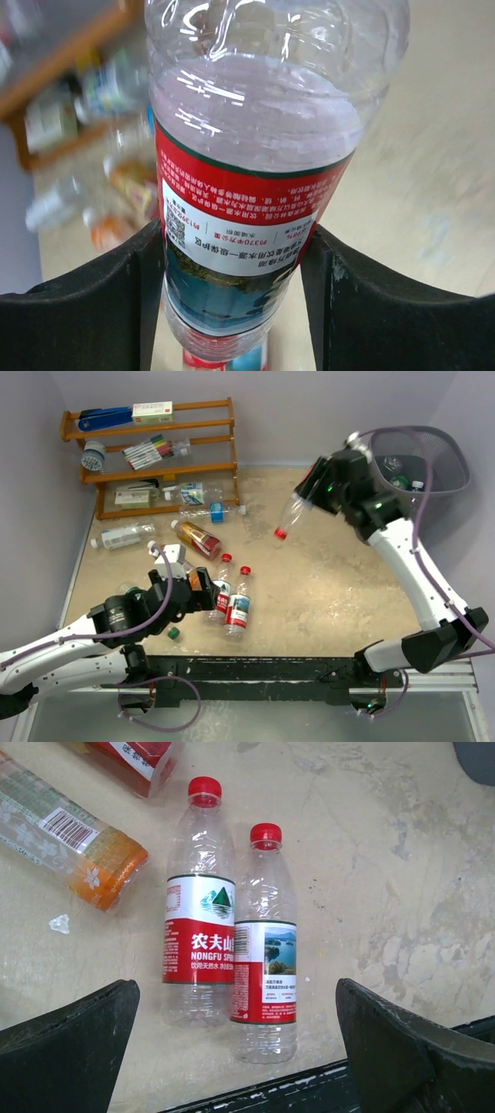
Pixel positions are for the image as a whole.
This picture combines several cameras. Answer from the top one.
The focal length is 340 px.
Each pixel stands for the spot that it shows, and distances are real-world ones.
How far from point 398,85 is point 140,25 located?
420 millimetres

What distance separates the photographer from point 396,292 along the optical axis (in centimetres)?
7.2

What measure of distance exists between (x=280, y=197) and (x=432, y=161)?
346 millimetres

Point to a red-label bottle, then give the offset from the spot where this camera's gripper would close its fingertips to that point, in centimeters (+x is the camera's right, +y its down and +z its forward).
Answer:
[244,193], offset (0.5, -1.6, -6.1)

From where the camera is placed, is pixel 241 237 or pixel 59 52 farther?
pixel 59 52

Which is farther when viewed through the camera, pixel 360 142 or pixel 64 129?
pixel 64 129

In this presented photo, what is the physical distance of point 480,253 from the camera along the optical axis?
13.92 inches

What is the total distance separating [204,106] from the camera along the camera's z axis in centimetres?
8.1

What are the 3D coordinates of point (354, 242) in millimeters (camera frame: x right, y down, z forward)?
(131, 70, 412)

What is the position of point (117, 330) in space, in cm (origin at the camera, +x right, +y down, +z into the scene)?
(-3.3, 3.7, 8.4)

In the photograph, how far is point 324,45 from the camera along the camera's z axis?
0.078m

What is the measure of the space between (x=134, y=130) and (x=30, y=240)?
1.375 ft

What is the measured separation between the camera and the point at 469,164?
1.175 feet

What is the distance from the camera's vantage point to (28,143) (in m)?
0.638

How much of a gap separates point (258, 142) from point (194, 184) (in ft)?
0.072

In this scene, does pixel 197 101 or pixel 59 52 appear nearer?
pixel 197 101

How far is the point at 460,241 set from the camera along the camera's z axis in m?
0.362

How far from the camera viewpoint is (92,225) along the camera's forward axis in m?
0.562
